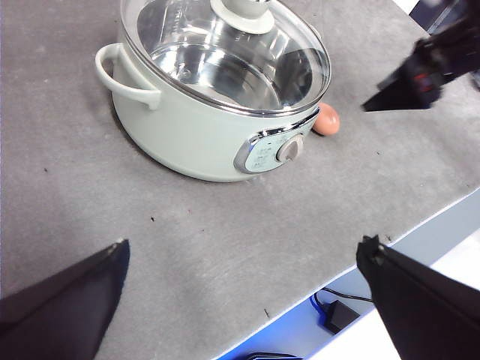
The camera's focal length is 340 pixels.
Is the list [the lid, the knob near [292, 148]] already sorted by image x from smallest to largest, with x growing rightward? yes
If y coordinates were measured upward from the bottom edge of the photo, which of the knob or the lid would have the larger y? the lid
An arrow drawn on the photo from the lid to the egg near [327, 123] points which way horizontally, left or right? right
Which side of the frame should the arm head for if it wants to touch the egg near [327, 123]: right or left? right
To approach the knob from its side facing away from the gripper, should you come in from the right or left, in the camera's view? right
